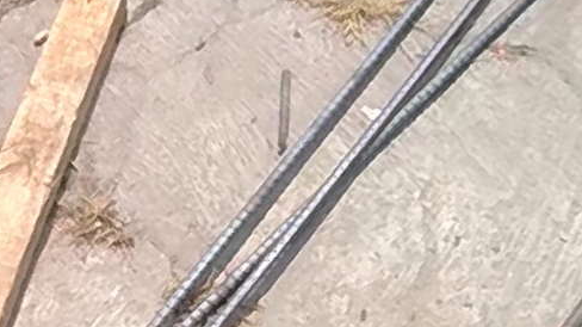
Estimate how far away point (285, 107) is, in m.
0.712
